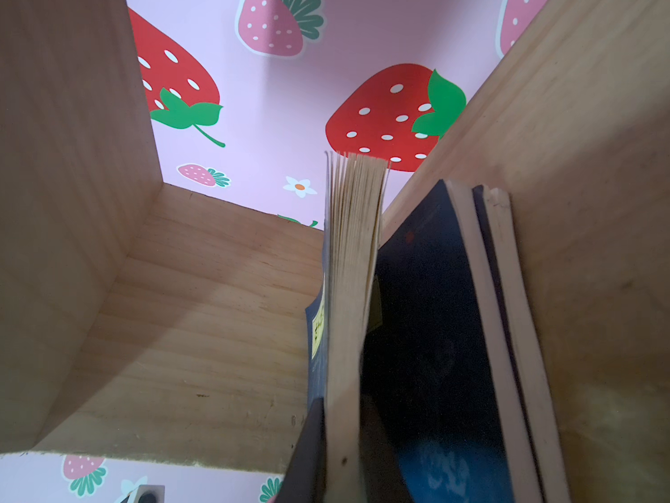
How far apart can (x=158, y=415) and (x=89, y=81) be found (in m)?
0.195

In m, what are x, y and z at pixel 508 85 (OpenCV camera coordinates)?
(0.091, -0.081, 0.154)

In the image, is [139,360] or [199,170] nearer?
[139,360]

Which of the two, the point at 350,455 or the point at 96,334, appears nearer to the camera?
the point at 350,455

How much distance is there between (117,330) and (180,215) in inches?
3.99

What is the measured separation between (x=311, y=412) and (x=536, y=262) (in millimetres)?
96

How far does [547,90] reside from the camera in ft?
0.419

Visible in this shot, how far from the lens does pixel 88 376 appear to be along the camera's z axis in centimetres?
21.1

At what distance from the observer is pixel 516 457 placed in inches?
3.44

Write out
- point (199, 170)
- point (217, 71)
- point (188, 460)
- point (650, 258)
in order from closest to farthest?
point (650, 258)
point (188, 460)
point (217, 71)
point (199, 170)

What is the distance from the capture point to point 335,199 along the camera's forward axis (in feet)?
0.350

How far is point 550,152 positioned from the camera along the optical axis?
11.9 cm

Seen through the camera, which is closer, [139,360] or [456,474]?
[456,474]

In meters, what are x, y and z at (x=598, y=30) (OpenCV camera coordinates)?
(0.101, -0.079, 0.110)

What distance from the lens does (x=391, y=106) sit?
35.5 cm

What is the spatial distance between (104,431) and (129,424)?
0.014 meters

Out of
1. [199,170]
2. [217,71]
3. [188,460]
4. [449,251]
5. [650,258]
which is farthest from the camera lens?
[199,170]

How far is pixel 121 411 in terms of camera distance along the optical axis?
209mm

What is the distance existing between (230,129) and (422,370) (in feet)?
1.410

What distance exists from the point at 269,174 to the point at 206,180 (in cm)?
14.5

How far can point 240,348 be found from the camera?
250mm

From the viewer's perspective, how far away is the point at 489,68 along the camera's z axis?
29.1 centimetres

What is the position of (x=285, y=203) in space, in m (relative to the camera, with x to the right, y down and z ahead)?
(-0.099, -0.093, 0.615)
